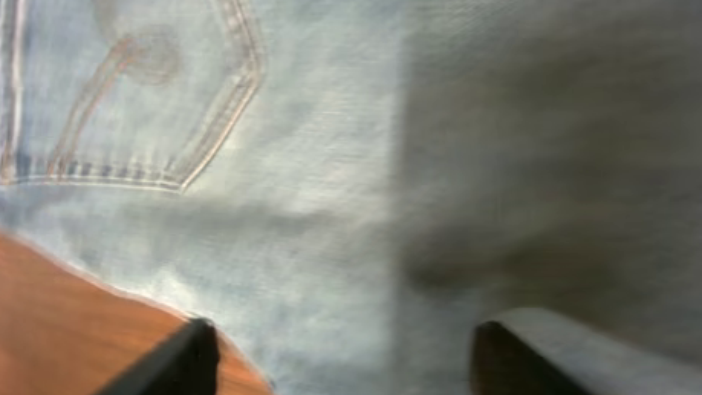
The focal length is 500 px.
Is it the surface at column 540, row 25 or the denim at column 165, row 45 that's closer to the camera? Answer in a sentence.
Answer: That would be the surface at column 540, row 25.
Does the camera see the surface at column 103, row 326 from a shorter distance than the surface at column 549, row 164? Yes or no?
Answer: No.
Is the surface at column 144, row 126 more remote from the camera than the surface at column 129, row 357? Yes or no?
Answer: No.
